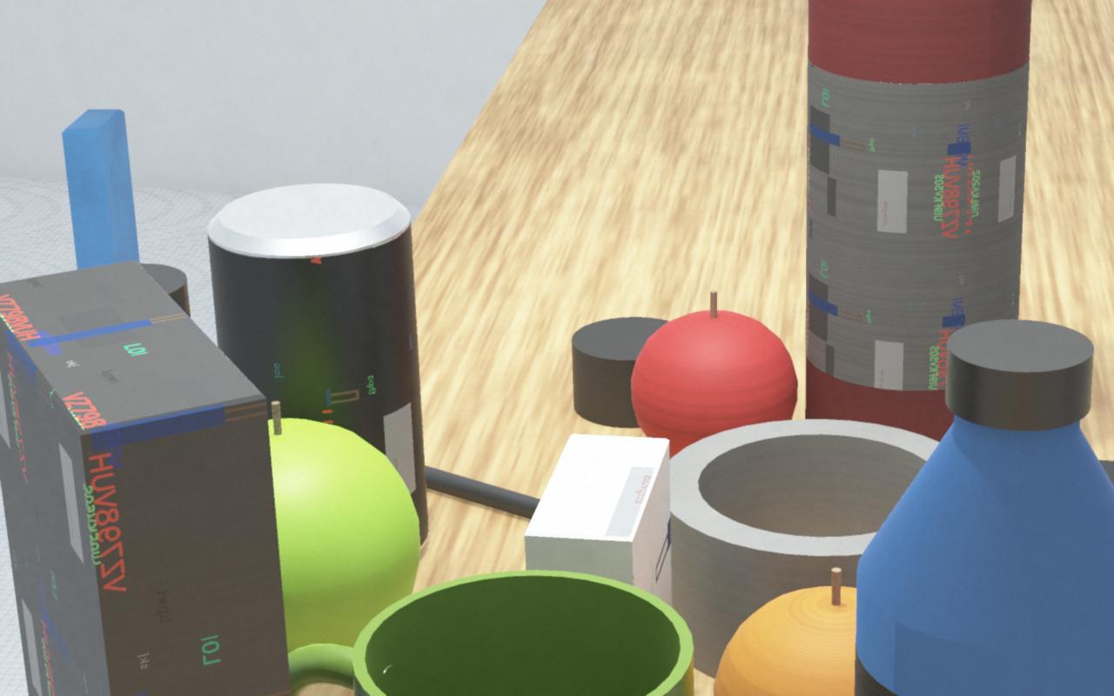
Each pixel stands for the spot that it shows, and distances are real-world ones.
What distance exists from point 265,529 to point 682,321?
0.405m

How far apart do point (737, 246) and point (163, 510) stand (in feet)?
2.182

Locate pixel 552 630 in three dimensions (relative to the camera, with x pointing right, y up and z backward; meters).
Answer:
(-0.001, -0.072, -0.595)

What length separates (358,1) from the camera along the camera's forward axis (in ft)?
10.947

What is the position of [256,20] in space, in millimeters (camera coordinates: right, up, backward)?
(-436, 475, -3399)

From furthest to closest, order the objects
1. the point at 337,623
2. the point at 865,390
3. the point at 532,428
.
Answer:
the point at 532,428 > the point at 865,390 > the point at 337,623

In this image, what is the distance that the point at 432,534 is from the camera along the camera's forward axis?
0.815 meters

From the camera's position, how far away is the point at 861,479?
0.767 m

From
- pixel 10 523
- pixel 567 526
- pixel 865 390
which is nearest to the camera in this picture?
pixel 10 523

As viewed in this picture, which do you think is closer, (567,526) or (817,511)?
(567,526)

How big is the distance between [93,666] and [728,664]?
0.712 feet

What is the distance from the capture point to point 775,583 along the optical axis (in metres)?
0.690

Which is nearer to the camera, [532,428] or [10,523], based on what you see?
[10,523]

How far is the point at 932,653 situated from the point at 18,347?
198 mm

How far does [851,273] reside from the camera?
31.95 inches

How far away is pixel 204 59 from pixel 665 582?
286.0cm

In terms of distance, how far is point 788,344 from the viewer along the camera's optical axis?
3.184 feet

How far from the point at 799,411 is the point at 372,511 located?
25.6 cm

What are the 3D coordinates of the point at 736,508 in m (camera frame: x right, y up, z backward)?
(0.059, -0.052, -0.766)

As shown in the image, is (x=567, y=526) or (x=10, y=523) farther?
(x=567, y=526)

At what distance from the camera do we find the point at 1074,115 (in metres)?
1.272

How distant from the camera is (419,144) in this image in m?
3.387

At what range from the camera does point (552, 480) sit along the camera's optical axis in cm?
65.6
